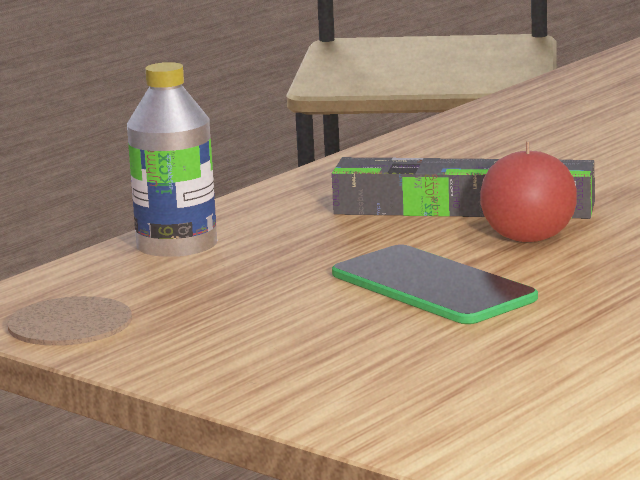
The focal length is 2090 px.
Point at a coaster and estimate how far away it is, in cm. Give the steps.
Pixel: (69, 320)
Opposite edges: (8, 327), (131, 314)
Span in pixels = √((131 - 8)² + (327 - 314)²) = 124 px
Physical span ≈ 9.1 cm
Depth = focal length · physical span / span in pixels = 2090 · 9.1 / 124 = 153.4 cm
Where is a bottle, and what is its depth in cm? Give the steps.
Pixel: (171, 168)
Opposite edges: (163, 63), (177, 255)
Span in pixels = √((177 - 163)² + (255 - 63)²) = 193 px
Physical span ≈ 15.4 cm
Depth = focal length · physical span / span in pixels = 2090 · 15.4 / 193 = 166.8 cm
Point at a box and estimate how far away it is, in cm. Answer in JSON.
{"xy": [431, 186], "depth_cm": 173.7}
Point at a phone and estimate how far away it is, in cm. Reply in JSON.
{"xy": [435, 284], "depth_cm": 156.4}
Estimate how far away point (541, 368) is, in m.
1.421
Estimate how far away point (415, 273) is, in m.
1.589
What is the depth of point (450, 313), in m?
1.511
